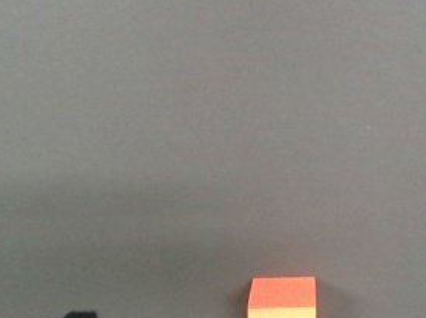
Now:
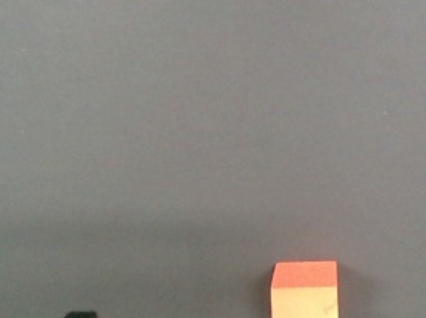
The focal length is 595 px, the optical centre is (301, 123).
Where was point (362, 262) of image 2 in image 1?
[342, 278]
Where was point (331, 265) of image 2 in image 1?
[310, 281]
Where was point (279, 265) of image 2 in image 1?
[256, 280]
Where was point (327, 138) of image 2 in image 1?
[308, 152]
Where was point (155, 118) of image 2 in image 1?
[128, 128]
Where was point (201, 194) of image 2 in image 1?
[176, 208]
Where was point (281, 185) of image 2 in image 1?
[260, 200]
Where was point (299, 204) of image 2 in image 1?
[278, 219]
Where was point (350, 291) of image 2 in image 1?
[328, 308]
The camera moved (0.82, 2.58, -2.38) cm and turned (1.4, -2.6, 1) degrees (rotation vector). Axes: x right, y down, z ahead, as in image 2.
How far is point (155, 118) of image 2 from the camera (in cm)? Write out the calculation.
In image 1: (128, 128)
Lens distortion: small
Without the rotation = (128, 128) rotated by (-1.4, 2.6, -1) degrees = (157, 145)
Parallax in y = 145 - 118 = 27 px
Pixels from centre = 145 - 123 = 22 px
Depth = (focal length * move down - pixels from centre * move ahead) / parallax = (595 * 2.58 - 22 * (-2.38)) / 27 = (1535.1 - (-52.36)) / 27 = 1587.46 / 27 = 58.8 cm
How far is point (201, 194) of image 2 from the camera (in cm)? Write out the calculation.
In image 1: (176, 208)
Lens distortion: small
Without the rotation = (176, 208) rotated by (-1.4, 2.6, -1) degrees = (205, 224)
Parallax in y = 224 - 194 = 30 px
Pixels from centre = 224 - 123 = 101 px
Depth = (focal length * move down - pixels from centre * move ahead) / parallax = (595 * 2.58 - 101 * (-2.38)) / 30 = (1535.1 - (-240.38)) / 30 = 1775.48 / 30 = 59.2 cm
